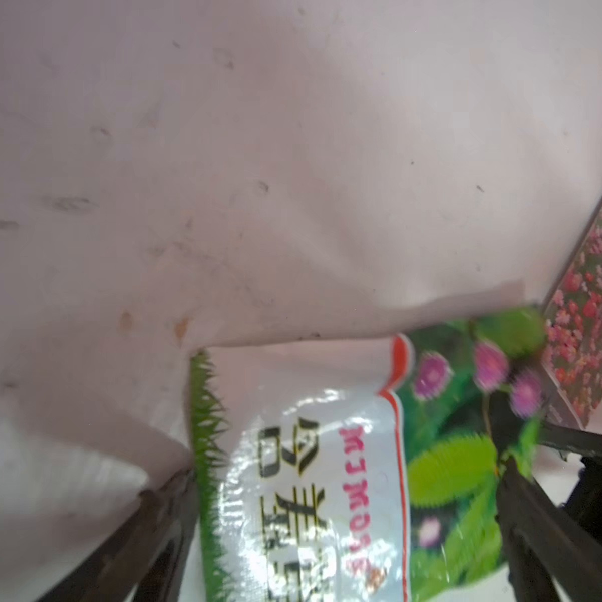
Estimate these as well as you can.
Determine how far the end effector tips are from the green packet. 13mm.
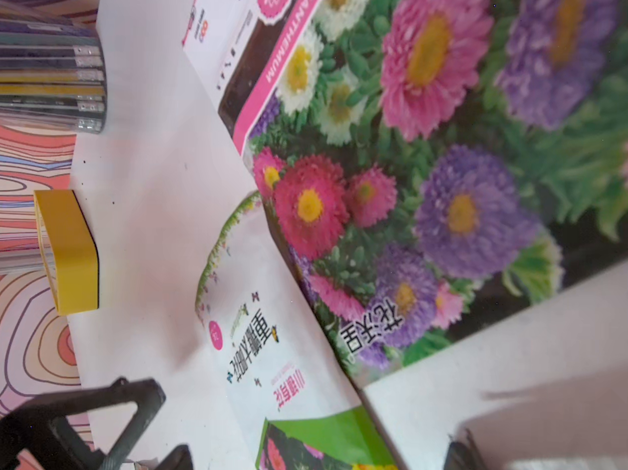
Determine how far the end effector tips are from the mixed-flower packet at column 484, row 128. 92mm.
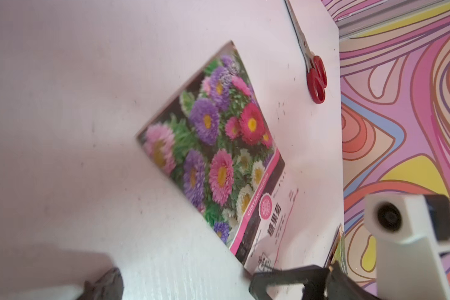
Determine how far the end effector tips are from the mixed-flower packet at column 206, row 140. 79mm.
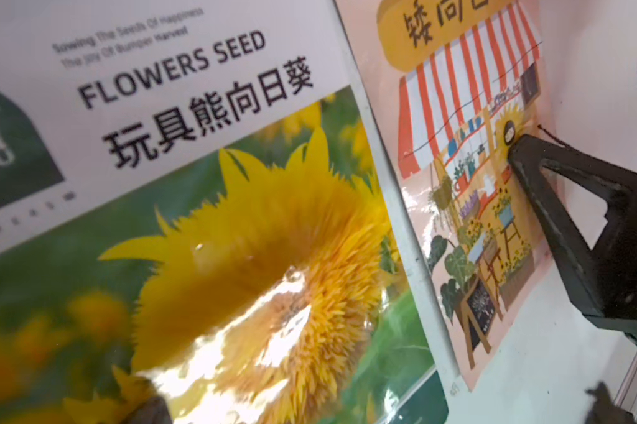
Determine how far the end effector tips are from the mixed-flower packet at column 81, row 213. 75mm.
